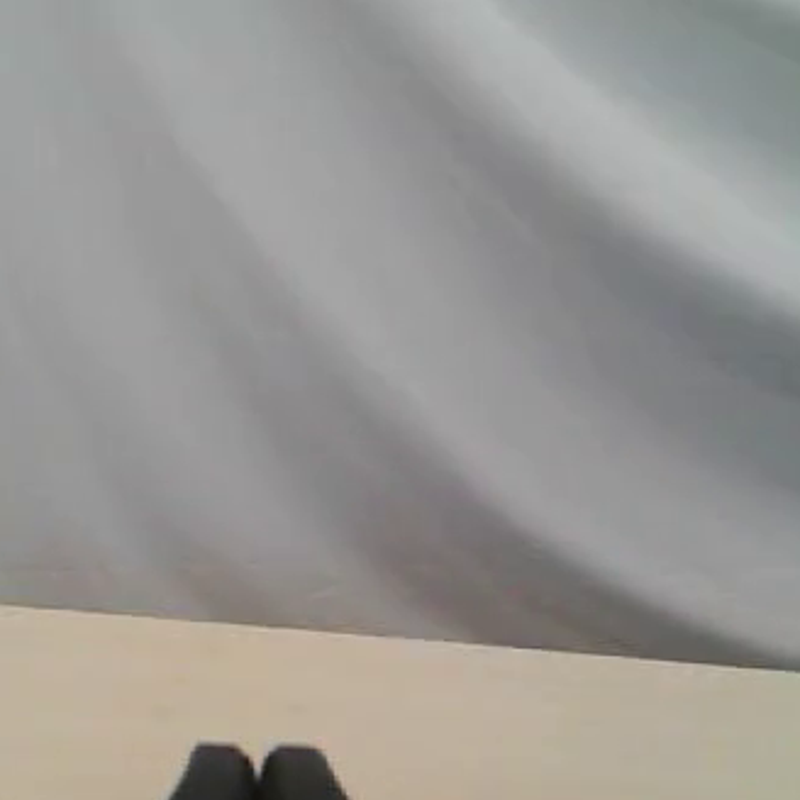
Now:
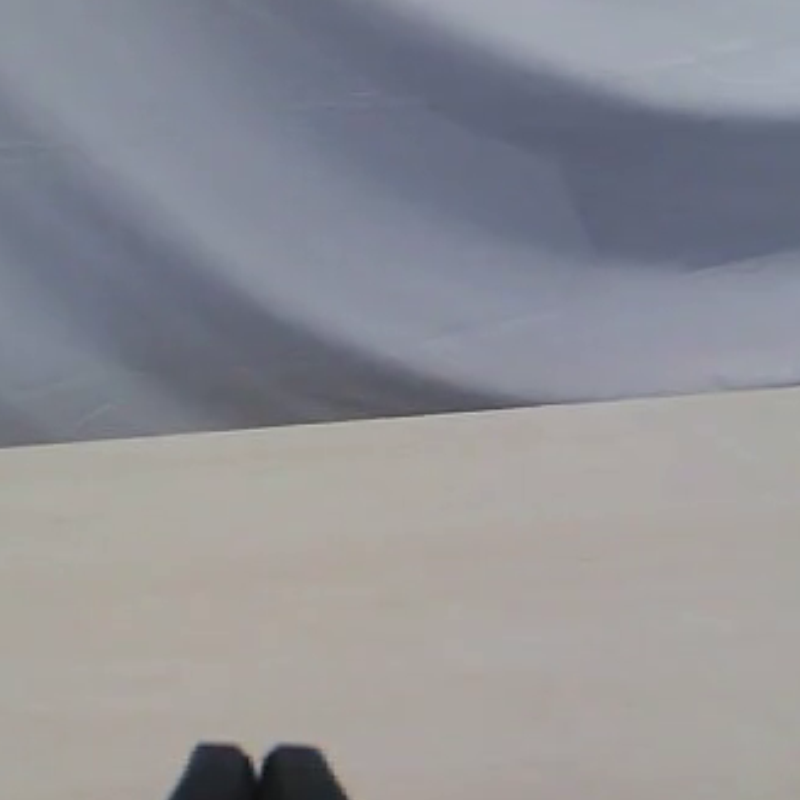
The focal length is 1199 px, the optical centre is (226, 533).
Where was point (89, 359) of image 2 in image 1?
[327, 546]
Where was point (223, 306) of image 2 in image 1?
[467, 513]
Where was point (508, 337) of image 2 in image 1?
[762, 586]
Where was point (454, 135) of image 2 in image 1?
[727, 380]
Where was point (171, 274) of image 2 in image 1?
[421, 477]
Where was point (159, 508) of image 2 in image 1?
[395, 712]
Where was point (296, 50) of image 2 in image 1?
[575, 284]
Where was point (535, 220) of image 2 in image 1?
out of view
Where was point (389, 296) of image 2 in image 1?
[638, 527]
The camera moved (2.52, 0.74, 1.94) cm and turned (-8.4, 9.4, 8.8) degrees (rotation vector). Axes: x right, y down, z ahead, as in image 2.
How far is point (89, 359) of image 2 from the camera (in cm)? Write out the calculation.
Same point in image 1: (327, 546)
Lens distortion: small
With the camera's turn undone = (327, 546) rotated by (8.4, -9.4, -8.8) degrees = (117, 369)
Shift in x = 117 - 89 = 28 px
Pixels from centre = 117 - 226 = -109 px
Depth = (focal length · move right - pixels from centre · move ahead) / shift = (1199 · 2.52 - (-109) · 1.94) / 28 = (3021.48 - (-211.46)) / 28 = 3232.94 / 28 = 115.5 cm
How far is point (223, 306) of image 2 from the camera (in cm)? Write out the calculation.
Same point in image 1: (467, 513)
Lens distortion: small
With the camera's turn undone = (467, 513) rotated by (8.4, -9.4, -8.8) degrees = (250, 316)
Shift in x = 250 - 223 = 27 px
Pixels from centre = 250 - 226 = 24 px
Depth = (focal length · move right - pixels from centre · move ahead) / shift = (1199 · 2.52 - 24 · 1.94) / 27 = (3021.48 - 46.56) / 27 = 2974.92 / 27 = 110.2 cm
